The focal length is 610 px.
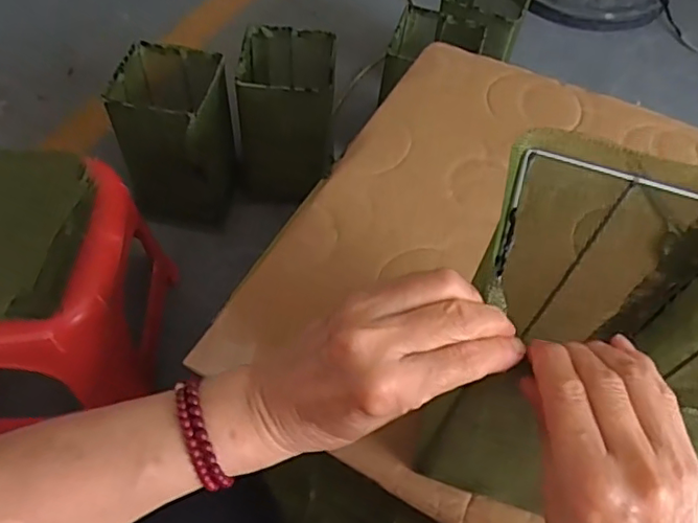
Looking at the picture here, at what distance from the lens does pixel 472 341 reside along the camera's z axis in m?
0.277

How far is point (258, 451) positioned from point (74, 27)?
126.8 centimetres

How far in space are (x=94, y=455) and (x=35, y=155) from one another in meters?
0.540

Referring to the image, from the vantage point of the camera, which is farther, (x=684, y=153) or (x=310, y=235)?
(x=684, y=153)

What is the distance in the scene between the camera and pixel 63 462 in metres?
0.281

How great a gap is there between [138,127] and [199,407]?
0.677 meters

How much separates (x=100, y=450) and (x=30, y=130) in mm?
988

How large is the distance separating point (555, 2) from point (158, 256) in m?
1.104

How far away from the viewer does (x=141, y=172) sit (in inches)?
37.03

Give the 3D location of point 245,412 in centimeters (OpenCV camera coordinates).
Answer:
(-5.2, 7.5, 30.3)

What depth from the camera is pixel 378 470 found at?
1.651ft

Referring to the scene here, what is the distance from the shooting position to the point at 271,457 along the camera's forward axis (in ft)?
1.000

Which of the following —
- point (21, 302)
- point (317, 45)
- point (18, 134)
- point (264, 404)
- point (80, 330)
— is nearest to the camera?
point (264, 404)

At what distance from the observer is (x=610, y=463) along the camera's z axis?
247 mm

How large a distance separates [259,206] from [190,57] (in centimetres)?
28.2

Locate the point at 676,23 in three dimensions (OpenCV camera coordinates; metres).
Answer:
(0.776, -0.563, 1.441)

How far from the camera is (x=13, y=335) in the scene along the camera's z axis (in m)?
0.639

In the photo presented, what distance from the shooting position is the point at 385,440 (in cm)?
51.2

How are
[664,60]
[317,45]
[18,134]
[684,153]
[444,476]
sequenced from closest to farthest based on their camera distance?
1. [444,476]
2. [684,153]
3. [317,45]
4. [18,134]
5. [664,60]

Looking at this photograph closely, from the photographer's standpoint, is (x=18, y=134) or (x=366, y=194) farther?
(x=18, y=134)

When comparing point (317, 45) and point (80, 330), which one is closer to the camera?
point (80, 330)

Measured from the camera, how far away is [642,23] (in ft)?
4.682

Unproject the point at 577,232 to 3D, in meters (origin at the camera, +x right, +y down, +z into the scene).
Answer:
(0.249, -0.031, 0.664)
